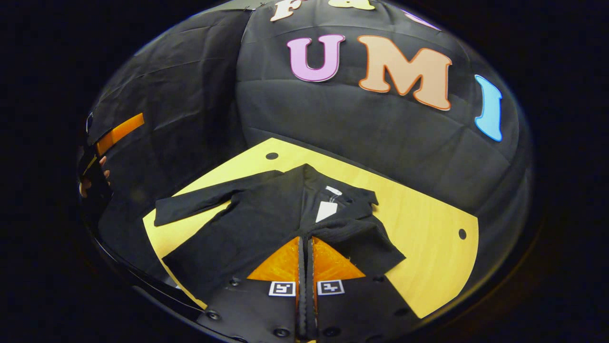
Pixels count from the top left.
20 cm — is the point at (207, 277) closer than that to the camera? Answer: No.
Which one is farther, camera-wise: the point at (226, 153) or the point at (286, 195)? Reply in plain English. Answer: the point at (226, 153)
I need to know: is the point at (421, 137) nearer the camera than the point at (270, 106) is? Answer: Yes.
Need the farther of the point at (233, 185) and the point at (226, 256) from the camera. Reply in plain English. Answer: The point at (233, 185) is the more distant one.
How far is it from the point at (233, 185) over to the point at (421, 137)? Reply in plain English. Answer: Estimated: 69.5 cm.
